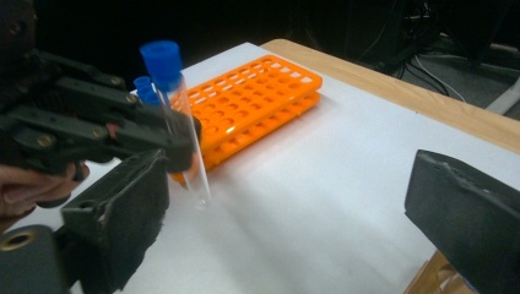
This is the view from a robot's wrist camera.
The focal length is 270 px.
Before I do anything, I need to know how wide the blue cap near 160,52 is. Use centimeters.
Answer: 1.5
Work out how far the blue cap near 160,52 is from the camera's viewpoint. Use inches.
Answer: 4.6
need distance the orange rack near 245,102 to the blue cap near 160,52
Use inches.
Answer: 9.6
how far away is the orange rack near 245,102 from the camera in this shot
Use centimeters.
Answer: 35.8
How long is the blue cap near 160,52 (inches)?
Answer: 0.8
